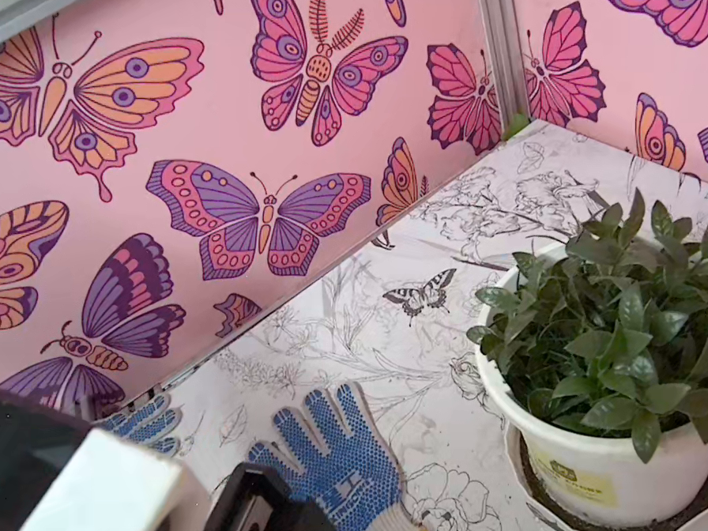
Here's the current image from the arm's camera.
Could you work out the distance between the spot at (143, 51) and the spot at (167, 16)? Answer in cm. Digits only.
=> 4.2
Under 82 cm from the camera, the spot at (493, 370)?
=> Yes.
So how far away from us is the spot at (393, 256) in this picture? Answer in cm. Digits only.
=> 68.5
